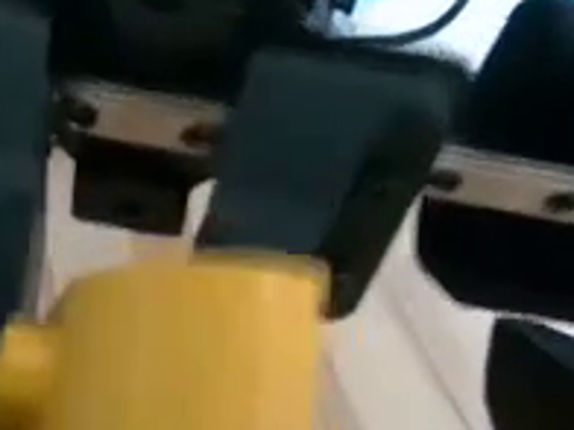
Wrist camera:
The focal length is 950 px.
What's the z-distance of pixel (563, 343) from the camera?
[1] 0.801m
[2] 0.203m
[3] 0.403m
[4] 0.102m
4
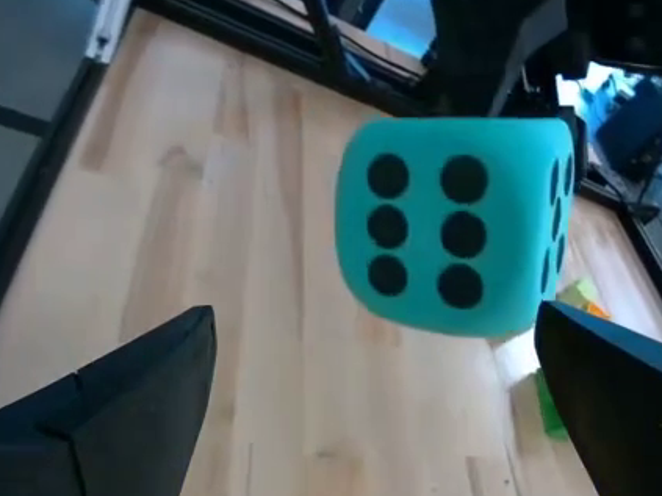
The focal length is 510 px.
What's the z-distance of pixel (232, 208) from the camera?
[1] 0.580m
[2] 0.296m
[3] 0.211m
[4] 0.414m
4
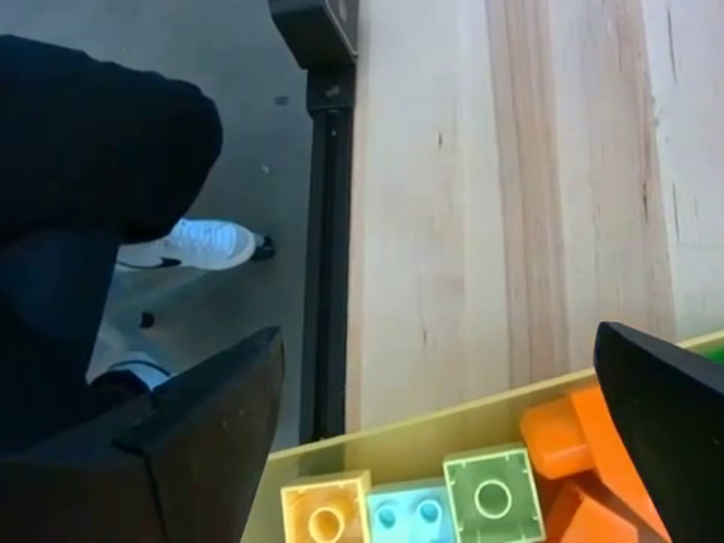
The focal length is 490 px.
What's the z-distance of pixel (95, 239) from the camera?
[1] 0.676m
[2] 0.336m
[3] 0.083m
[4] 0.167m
1
